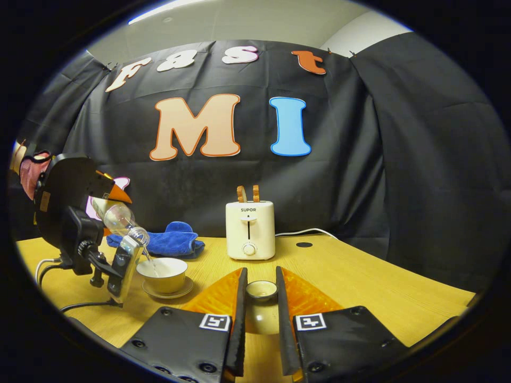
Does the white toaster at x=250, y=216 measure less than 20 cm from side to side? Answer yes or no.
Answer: yes
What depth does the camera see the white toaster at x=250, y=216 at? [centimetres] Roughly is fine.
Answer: approx. 41 cm
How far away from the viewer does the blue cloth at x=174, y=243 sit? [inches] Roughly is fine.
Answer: approx. 16 in
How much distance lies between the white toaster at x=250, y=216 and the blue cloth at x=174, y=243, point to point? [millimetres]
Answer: approx. 238 mm
